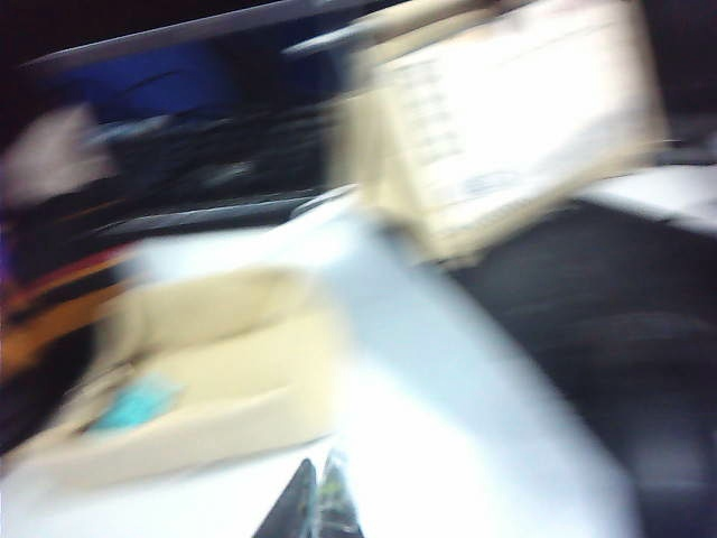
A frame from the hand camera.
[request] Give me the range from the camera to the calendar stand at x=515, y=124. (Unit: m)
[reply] 0.331 m
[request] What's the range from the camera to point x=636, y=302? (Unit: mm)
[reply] 273 mm
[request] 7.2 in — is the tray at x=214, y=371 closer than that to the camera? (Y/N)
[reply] N
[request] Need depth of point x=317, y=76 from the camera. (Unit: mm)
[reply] 558 mm
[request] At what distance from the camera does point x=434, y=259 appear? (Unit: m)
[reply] 0.324 m
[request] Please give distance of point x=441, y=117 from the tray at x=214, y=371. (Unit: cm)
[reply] 20.4 cm
